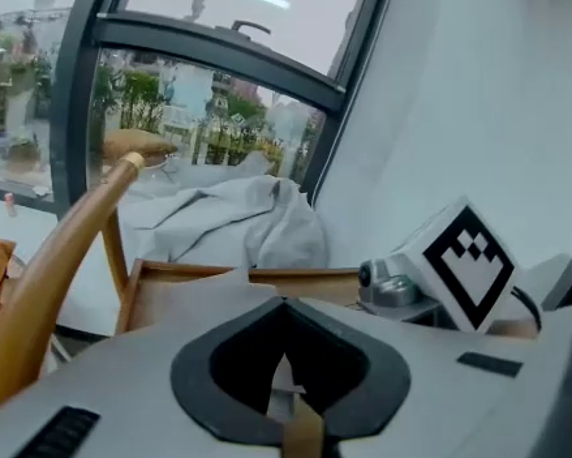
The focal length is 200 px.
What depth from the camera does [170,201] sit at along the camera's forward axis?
58.2cm

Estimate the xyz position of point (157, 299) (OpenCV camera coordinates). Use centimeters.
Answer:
(-15.1, 8.7, 20.5)

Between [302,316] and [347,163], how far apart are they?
0.624 meters

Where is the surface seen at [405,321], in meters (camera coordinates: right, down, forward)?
(0.057, 0.045, 0.083)

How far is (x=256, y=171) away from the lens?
0.796m

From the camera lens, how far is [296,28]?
441 millimetres

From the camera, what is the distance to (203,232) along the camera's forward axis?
0.501 m

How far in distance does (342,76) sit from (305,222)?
52.3 centimetres

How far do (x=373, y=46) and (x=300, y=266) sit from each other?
2.526 ft

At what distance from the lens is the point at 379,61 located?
0.470 metres

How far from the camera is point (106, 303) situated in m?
0.411

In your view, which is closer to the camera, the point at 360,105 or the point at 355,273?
the point at 355,273

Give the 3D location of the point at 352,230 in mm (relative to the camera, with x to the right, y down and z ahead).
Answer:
(211, 6, 611)

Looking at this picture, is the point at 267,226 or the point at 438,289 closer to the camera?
the point at 438,289

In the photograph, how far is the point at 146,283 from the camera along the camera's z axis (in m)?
0.211

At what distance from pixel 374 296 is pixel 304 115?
740mm

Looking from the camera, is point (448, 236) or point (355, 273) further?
point (355, 273)

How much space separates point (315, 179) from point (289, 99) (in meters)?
0.313

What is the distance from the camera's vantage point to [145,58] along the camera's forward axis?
1.283 ft

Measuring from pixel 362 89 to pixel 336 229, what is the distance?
0.491 metres

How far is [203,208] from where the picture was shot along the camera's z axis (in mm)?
565

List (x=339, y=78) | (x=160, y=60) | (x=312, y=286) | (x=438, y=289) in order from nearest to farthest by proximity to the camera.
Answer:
(x=438, y=289), (x=312, y=286), (x=160, y=60), (x=339, y=78)

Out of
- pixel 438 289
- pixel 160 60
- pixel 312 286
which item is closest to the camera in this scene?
pixel 438 289
